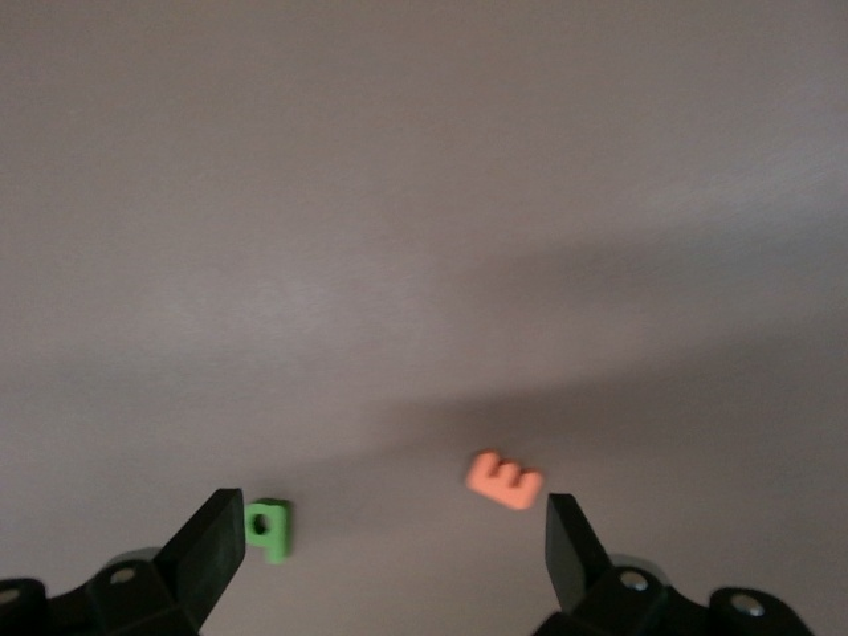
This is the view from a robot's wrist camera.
<question>Depth reading at the green letter at (269, 529) (inches)? Leave out the unit.</question>
<answer>11</answer>
<question>Would a ruler show the orange letter at (504, 478) as wider than 0.3 in? Return a boolean.</question>
<answer>true</answer>
